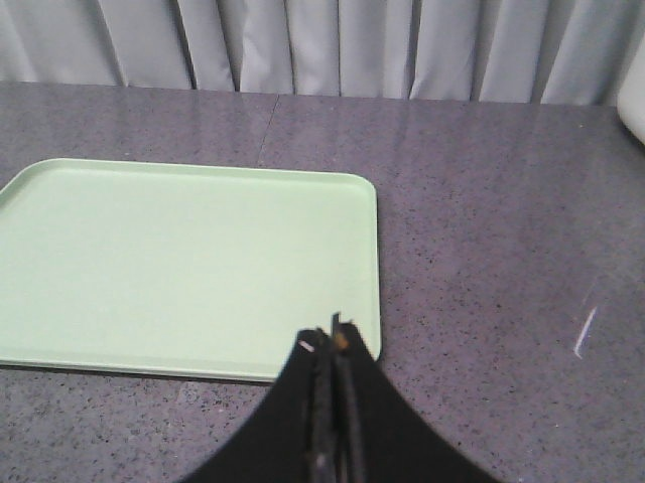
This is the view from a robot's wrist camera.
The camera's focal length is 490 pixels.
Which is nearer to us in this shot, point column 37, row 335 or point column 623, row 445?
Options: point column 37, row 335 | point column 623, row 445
point column 623, row 445
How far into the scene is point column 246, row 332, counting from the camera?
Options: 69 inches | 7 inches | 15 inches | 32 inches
15 inches
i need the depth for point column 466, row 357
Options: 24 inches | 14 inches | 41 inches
14 inches
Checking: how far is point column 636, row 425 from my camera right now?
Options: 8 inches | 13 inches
13 inches
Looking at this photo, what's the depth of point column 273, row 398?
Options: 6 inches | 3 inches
3 inches
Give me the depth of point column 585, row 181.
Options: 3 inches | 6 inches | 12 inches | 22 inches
22 inches
